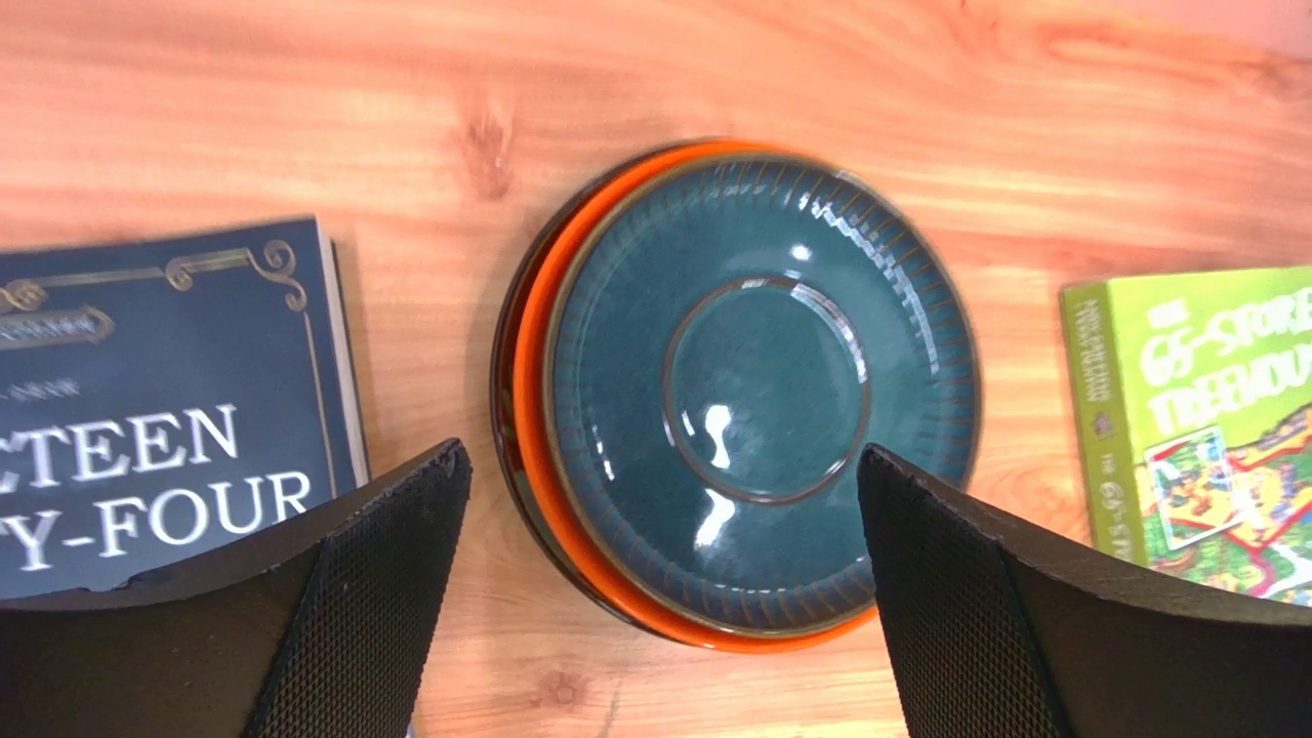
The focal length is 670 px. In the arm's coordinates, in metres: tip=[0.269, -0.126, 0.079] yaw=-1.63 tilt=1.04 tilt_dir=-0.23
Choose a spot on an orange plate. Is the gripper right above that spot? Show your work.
Orange plate: at (532, 401)
Going straight down, the gripper lands at: (626, 461)
Gap right in the picture ≈ -0.026 m
Gap up in the picture ≈ 0.015 m
Picture right, in the arm's axes = (cos(yaw), sin(yaw)) = (cos(-1.63), sin(-1.63)) = (-0.059, -0.998)
Picture up, in the arm's axes = (-sin(yaw), cos(yaw)) = (0.998, -0.059)
Move = gap right * picture right + gap up * picture up = -0.026 * (-0.059, -0.998) + 0.015 * (0.998, -0.059) = (0.017, 0.025) m
New position = tip + move = (0.269, -0.126) + (0.017, 0.025) = (0.286, -0.101) m
Distance to move = sqrt(0.017^2 + 0.025^2) = 0.030 m
Lined up (within 0.02 m)? 0.030 >= 0.02, so no
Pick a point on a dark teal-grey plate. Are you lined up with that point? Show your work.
Dark teal-grey plate: at (763, 393)
Going straight down, the gripper lands at: (626, 461)
Gap right in the picture ≈ 0.044 m
Gap up in the picture ≈ 0.022 m
Picture right, in the arm's axes = (cos(yaw), sin(yaw)) = (cos(-1.63), sin(-1.63)) = (-0.059, -0.998)
Picture up, in the arm's axes = (-sin(yaw), cos(yaw)) = (0.998, -0.059)
Move = gap right * picture right + gap up * picture up = 0.044 * (-0.059, -0.998) + 0.022 * (0.998, -0.059) = (0.019, -0.045) m
New position = tip + move = (0.269, -0.126) + (0.019, -0.045) = (0.288, -0.171) m
Distance to move = sqrt(0.019^2 + (-0.045)^2) = 0.049 m
Lined up (within 0.02 m)? 0.049 >= 0.02, so no
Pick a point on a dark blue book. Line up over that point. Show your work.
Dark blue book: at (155, 415)
Going straight down, the gripper lands at: (626, 461)
Gap right in the picture ≈ -0.117 m
Gap up in the picture ≈ 0.010 m
Picture right, in the arm's axes = (cos(yaw), sin(yaw)) = (cos(-1.63), sin(-1.63)) = (-0.059, -0.998)
Picture up, in the arm's axes = (-sin(yaw), cos(yaw)) = (0.998, -0.059)
Move = gap right * picture right + gap up * picture up = -0.117 * (-0.059, -0.998) + 0.010 * (0.998, -0.059) = (0.017, 0.116) m
New position = tip + move = (0.269, -0.126) + (0.017, 0.116) = (0.286, -0.010) m
Distance to move = sqrt(0.017^2 + 0.116^2) = 0.117 m
Already lined up (within 0.02 m)? 0.117 >= 0.02, so no
